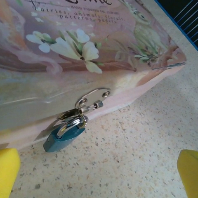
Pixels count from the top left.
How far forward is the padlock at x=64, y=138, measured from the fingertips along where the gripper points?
About 0.6in.

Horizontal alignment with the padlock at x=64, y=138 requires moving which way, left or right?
Left.

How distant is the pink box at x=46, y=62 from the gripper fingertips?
About 2.4in.

